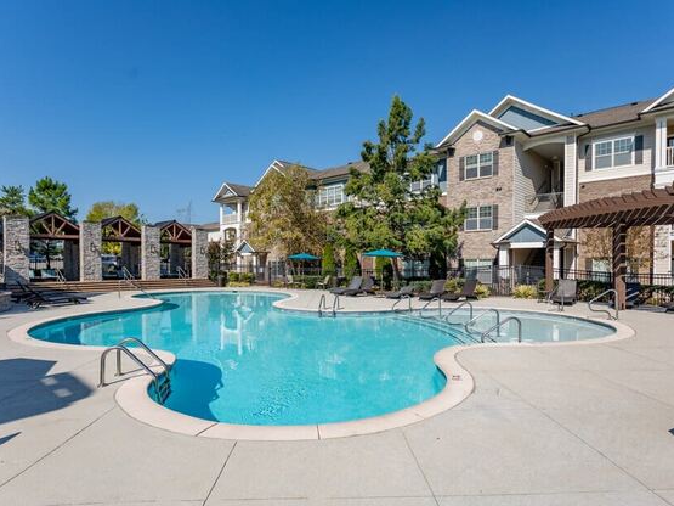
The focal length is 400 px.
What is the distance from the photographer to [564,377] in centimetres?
600

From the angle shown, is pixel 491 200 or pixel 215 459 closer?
pixel 215 459

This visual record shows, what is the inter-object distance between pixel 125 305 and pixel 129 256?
18.9 meters

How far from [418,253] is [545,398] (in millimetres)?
17533

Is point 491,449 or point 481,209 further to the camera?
point 481,209

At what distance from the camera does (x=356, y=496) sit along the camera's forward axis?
9.74 feet

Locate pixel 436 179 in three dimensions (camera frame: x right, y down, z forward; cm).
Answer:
(686, -506, 2737)

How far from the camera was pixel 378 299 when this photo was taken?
18328 mm

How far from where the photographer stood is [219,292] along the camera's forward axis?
24599 mm

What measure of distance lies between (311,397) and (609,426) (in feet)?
14.3

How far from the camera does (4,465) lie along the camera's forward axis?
11.2 feet

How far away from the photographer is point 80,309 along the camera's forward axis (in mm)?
14916

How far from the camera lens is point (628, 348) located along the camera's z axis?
7.98m

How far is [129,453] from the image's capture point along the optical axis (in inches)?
143

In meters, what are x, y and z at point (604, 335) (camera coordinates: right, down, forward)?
(7.21, 2.21, 10.76)

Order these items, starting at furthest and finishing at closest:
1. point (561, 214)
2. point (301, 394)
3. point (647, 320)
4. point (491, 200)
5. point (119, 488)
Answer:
point (491, 200)
point (561, 214)
point (647, 320)
point (301, 394)
point (119, 488)

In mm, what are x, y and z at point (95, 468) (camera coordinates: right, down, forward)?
(-2057, 1835, 3357)

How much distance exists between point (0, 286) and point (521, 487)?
83.9 feet

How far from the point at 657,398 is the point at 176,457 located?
224 inches

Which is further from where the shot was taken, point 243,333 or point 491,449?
point 243,333

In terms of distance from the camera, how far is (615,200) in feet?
41.8

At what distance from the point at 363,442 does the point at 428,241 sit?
720 inches

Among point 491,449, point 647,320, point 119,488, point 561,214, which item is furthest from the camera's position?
point 561,214
